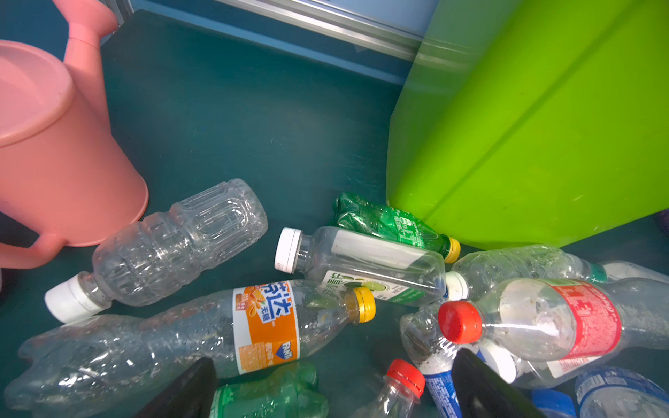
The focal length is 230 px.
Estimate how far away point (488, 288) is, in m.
0.23
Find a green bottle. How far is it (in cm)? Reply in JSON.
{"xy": [368, 218], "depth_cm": 24.0}
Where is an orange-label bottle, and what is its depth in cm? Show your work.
Pixel: (263, 305)
Edge pixels: (233, 331), (297, 322)
Apparent span = √((297 − 233)² + (331 − 322)²) = 65 px
True span ≈ 4.5 cm
Depth = focal length × true span / apparent span = 230 × 4.5 / 65 = 15.9 cm
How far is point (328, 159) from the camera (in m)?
0.33
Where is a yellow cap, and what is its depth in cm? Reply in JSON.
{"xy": [363, 293], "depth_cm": 21.5}
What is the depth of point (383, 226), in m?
0.25
